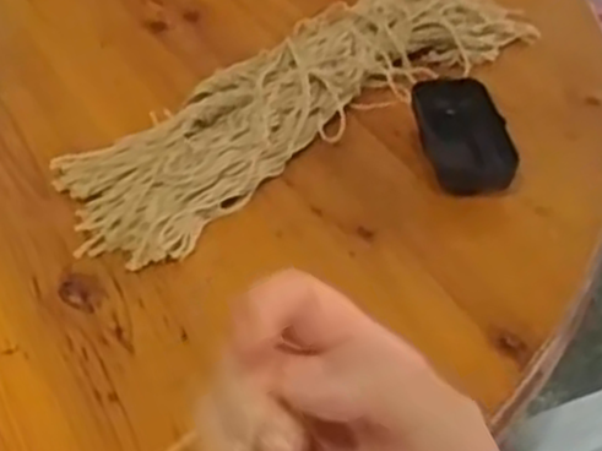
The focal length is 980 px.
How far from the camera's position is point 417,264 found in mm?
593

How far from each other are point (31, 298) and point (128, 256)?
0.210ft

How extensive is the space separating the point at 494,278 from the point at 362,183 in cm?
11.3

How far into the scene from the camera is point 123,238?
1.945 feet

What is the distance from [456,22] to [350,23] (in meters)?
0.08

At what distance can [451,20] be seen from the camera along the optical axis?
0.76 m

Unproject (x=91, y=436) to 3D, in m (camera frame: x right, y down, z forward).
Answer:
(-0.106, 0.106, 0.479)

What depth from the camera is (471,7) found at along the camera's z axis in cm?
77.4

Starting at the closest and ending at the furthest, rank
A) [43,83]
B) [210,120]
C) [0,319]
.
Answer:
1. [0,319]
2. [210,120]
3. [43,83]

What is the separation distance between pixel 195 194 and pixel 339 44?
0.594 feet

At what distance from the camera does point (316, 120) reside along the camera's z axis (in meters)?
0.68

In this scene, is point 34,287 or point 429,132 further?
point 429,132

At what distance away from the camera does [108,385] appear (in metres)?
0.51

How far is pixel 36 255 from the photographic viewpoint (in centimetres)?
58.9

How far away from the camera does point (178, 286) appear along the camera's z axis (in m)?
0.57

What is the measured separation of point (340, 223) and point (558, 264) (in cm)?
13.1

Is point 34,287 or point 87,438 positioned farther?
point 34,287

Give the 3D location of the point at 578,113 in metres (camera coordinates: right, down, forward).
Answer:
(0.193, -0.077, 0.726)

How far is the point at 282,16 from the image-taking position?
2.683ft

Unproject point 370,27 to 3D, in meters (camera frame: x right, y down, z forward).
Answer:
(0.049, -0.143, 0.740)

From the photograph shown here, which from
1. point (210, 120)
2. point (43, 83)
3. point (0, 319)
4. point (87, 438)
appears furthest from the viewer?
point (43, 83)

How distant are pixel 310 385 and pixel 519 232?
14.48 inches
